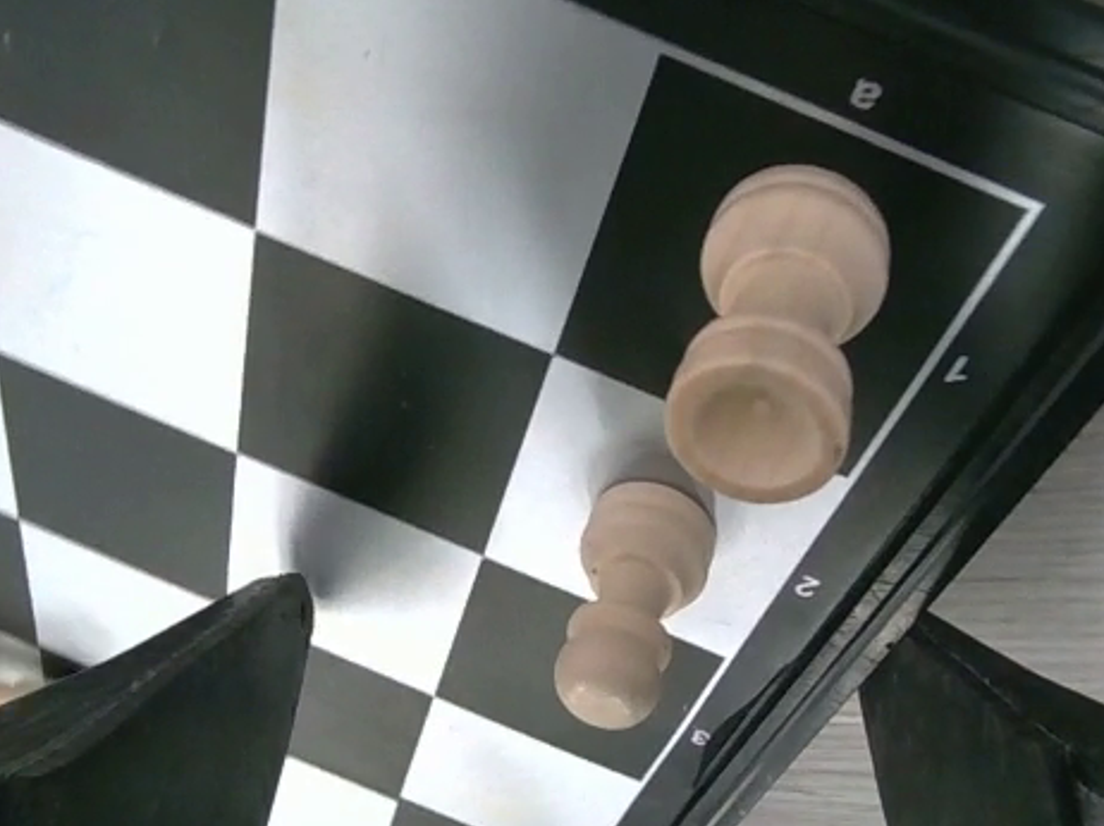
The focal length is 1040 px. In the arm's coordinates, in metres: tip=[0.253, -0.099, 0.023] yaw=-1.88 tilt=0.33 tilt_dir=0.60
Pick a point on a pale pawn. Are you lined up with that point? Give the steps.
Pale pawn: pixel (627, 602)
Spot straight below the gripper: (572, 606)
Gap right in the image ≈ 0.012 m
Gap up in the image ≈ 0.023 m
Image right, in the arm's axes = (cos(yaw), sin(yaw)) = (cos(-1.88), sin(-1.88)) = (-0.304, -0.953)
Image up, in the arm's axes = (-sin(yaw), cos(yaw)) = (0.953, -0.304)
Move = gap right × image right + gap up × image up = 0.012 × (-0.304, -0.953) + 0.023 × (0.953, -0.304) = (0.018, -0.018) m
Goal = tip + move = (0.253, -0.099) + (0.018, -0.018) = (0.271, -0.117) m
Distance to move = √(0.018² + (-0.018)²) = 0.025 m
Lined up (within 0.02 m)? 0.025 ≥ 0.02, so no
